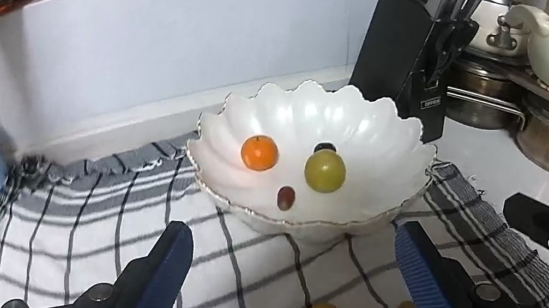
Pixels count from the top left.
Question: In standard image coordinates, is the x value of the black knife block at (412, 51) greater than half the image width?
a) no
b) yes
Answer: b

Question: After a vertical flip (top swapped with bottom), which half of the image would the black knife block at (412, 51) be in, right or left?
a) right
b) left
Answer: a

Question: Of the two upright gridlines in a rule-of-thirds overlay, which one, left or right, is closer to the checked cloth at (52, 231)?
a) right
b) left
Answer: b

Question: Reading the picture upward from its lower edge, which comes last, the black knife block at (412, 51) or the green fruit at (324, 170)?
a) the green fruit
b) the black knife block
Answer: b

